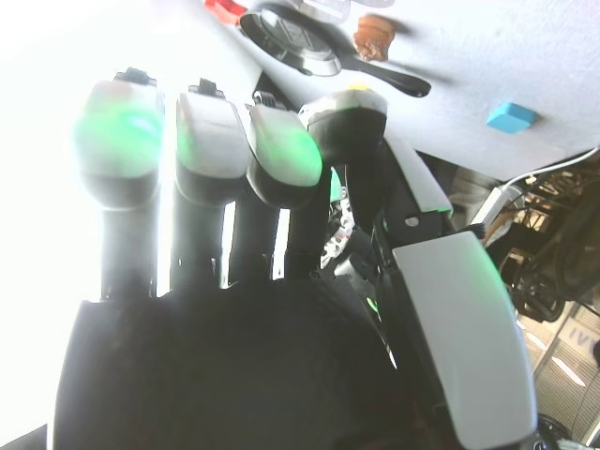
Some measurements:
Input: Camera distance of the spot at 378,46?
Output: 329 mm from the camera.
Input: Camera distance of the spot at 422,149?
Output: 701 mm from the camera.
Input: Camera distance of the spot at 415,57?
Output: 354 mm from the camera.
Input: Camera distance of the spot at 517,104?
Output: 350 mm from the camera.
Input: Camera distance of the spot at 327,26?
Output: 367 mm from the camera.
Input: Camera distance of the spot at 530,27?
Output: 235 mm from the camera.
